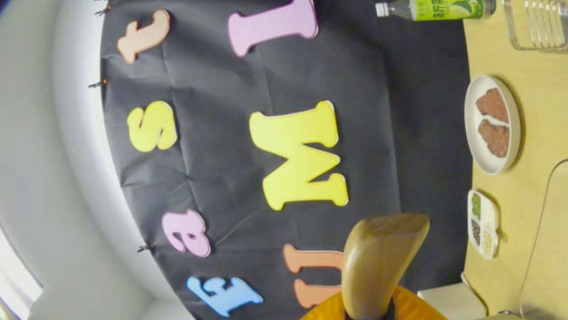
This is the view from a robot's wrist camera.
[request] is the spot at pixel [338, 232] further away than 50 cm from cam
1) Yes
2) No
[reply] 1)
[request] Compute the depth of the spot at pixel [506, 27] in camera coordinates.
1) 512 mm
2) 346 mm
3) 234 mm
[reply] 2)
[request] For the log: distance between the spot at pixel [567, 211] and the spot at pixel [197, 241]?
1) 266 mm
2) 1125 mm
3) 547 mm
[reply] 2)
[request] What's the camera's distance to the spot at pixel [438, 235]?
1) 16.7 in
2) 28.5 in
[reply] 2)
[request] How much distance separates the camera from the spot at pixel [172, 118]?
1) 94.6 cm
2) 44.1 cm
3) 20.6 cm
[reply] 1)
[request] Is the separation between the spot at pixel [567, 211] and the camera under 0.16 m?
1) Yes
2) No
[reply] 2)
